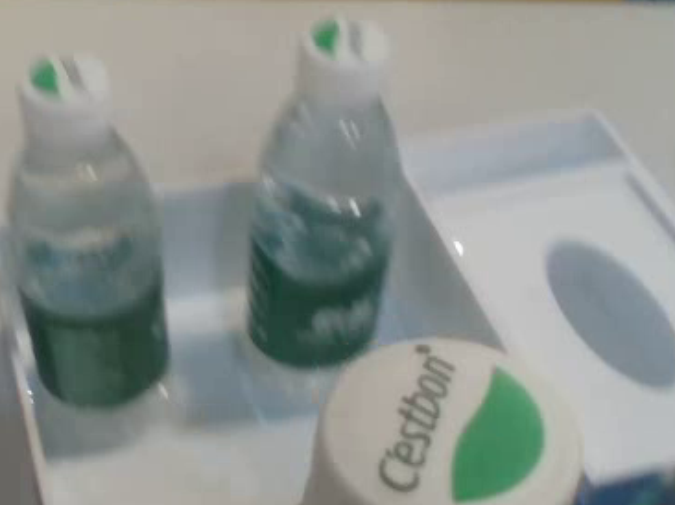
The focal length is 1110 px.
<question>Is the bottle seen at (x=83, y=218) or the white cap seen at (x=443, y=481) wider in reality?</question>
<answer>The bottle.</answer>
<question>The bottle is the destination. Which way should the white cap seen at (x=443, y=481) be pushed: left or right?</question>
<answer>Left.</answer>
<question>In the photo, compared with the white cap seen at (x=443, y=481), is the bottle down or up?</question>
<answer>Up.</answer>
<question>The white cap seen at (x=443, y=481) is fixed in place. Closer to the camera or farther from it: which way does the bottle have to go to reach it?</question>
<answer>Closer.</answer>
